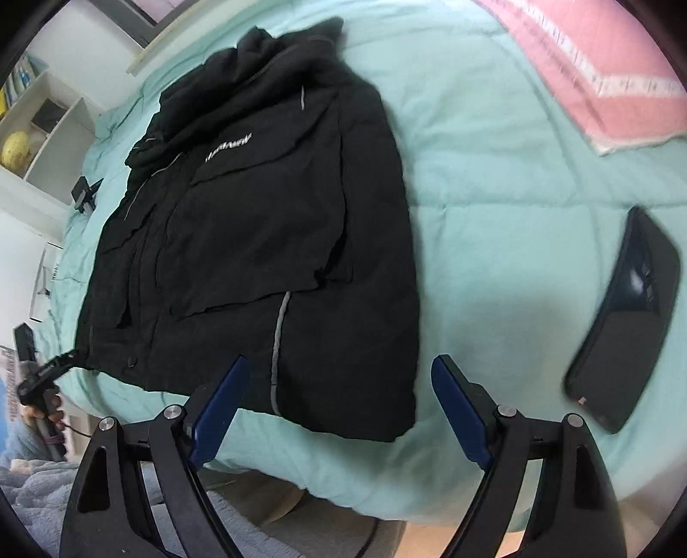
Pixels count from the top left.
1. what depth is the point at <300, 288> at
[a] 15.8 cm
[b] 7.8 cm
[a] 15.8 cm
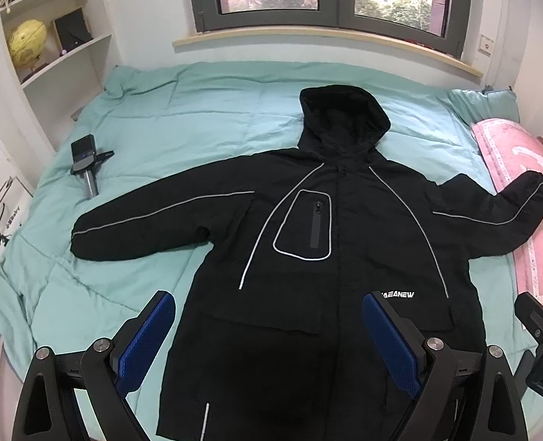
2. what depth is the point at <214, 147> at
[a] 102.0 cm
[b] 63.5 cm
[b] 63.5 cm
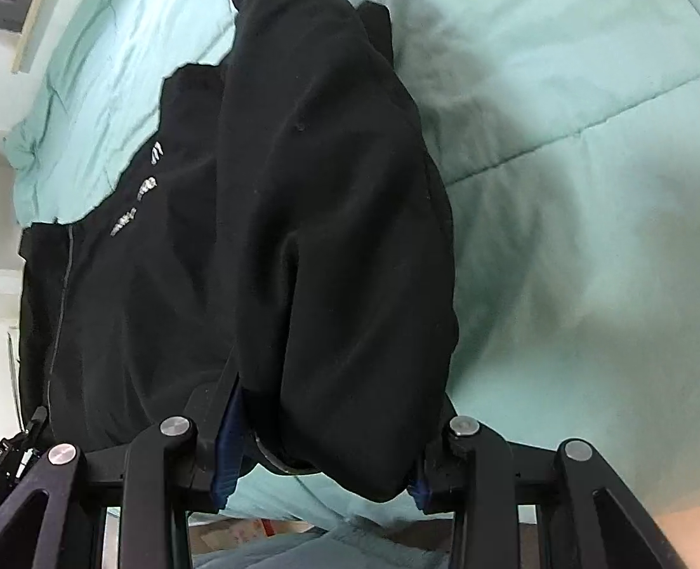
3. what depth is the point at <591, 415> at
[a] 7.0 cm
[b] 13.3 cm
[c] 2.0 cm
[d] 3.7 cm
[b] 13.3 cm
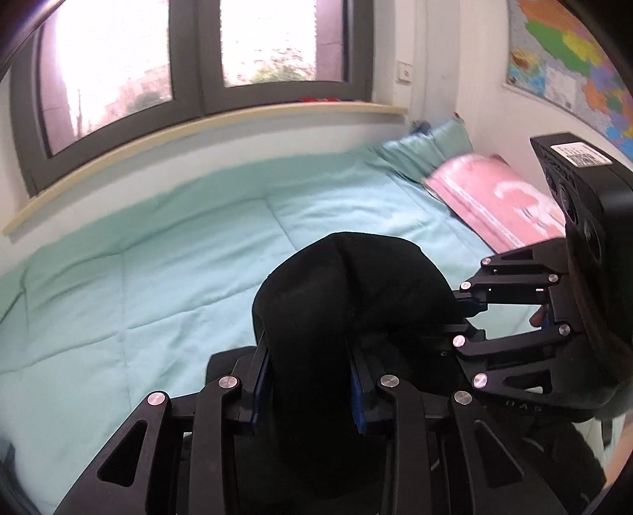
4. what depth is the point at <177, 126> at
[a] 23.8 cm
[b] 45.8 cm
[b] 45.8 cm
